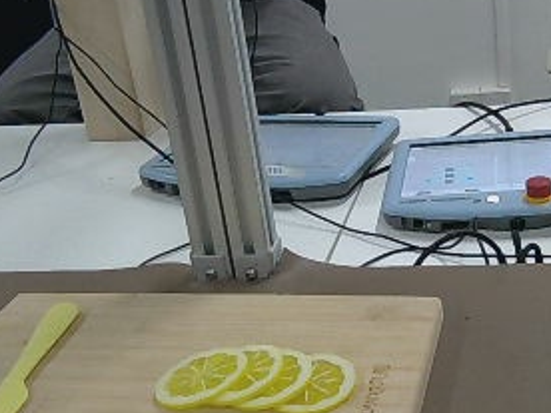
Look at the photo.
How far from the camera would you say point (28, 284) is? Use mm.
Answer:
About 791 mm from the camera.
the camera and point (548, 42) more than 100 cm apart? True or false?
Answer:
true
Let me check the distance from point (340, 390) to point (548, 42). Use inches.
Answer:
About 85.2 in.
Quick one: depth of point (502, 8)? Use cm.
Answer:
249.6 cm.
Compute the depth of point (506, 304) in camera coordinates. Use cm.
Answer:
I'd say 64.8 cm.
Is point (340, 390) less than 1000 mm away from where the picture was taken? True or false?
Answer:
true
